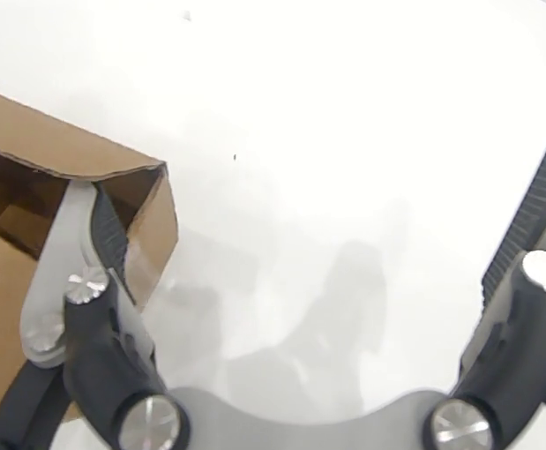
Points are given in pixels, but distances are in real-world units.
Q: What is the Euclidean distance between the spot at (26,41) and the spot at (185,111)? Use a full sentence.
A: Measured point to point, the spot at (26,41) and the spot at (185,111) are 10.4 cm apart.
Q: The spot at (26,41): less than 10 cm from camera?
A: no
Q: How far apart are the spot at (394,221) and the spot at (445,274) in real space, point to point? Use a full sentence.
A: The real-world distance between the spot at (394,221) and the spot at (445,274) is approximately 3.9 cm.
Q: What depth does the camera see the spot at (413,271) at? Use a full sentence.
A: The spot at (413,271) appears at a camera distance of 23.1 cm.
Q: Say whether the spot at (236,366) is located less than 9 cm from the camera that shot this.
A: no
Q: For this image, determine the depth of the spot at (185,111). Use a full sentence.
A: The estimated depth of the spot at (185,111) from the camera is 23.8 cm.
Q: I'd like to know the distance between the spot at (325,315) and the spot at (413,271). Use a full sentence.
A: The distance from the spot at (325,315) to the spot at (413,271) is 5.5 cm.
